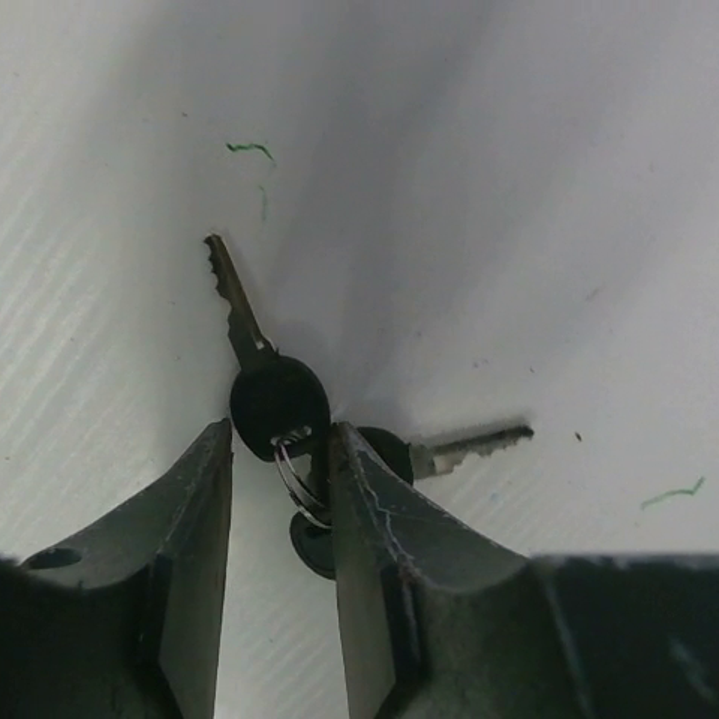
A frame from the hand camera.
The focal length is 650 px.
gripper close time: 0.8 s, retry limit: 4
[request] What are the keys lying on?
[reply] The keys are lying on a whitish surface.
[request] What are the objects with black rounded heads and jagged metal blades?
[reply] Keys
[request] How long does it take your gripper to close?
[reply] Your gripper takes 0.8 s to close.
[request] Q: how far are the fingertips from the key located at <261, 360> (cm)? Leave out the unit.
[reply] 1.8
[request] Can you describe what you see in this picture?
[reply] Your two dark gripper jaws are positioned around a bunch of black-headed keys on a metal ring, lying on a whitish surface with a few small green marks.
